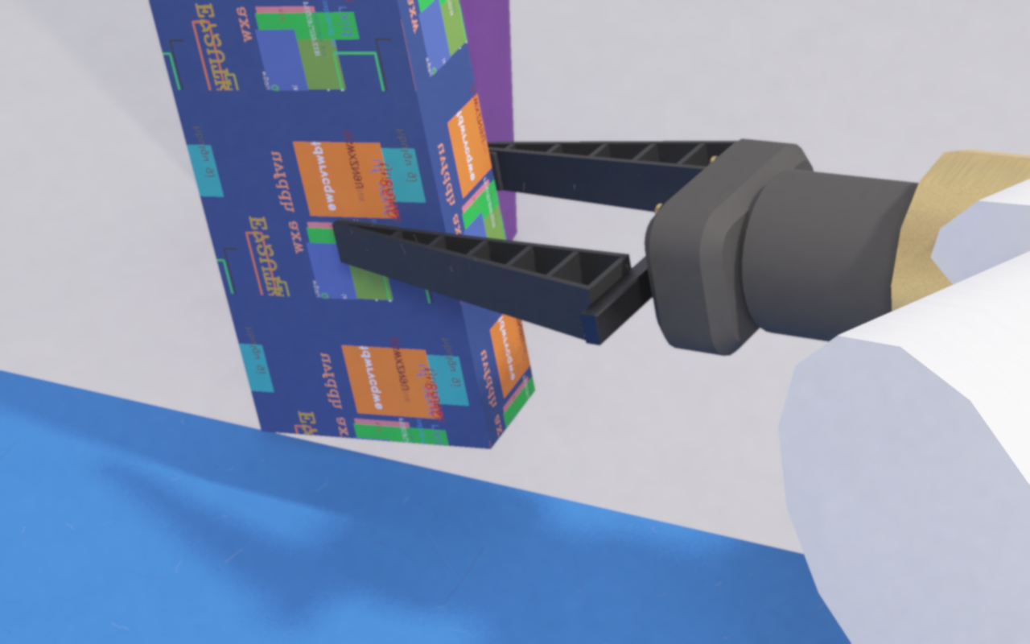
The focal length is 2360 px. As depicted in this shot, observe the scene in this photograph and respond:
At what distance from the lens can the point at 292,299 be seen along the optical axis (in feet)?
2.71

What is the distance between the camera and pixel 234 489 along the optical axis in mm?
887

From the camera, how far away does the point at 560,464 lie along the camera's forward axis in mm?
2213

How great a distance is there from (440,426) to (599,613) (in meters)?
0.09

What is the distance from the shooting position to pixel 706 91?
2.75m

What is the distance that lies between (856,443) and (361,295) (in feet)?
1.08

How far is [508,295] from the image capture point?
0.73m

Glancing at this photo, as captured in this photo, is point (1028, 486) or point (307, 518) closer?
point (1028, 486)

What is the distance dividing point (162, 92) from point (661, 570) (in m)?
2.02

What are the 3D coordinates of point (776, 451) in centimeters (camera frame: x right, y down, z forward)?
(24.6, 12.2, 221.9)

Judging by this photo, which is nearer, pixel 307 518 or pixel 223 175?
pixel 223 175

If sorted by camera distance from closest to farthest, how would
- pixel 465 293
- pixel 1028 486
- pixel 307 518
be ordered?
pixel 1028 486, pixel 465 293, pixel 307 518

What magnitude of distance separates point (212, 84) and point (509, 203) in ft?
5.53

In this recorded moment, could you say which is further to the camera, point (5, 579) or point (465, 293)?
point (5, 579)

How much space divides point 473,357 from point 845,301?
0.17 meters

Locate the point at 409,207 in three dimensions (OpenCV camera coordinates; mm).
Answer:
(-35, -38, 785)

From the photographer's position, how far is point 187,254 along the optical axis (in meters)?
2.51

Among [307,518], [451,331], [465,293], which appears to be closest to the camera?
[465,293]

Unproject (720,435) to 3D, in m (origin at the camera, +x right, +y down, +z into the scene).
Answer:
(0.195, 0.108, 2.240)

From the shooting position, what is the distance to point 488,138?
7.777 feet

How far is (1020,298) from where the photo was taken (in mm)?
495

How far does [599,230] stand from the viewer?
8.280ft

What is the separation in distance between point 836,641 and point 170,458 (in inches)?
10.44
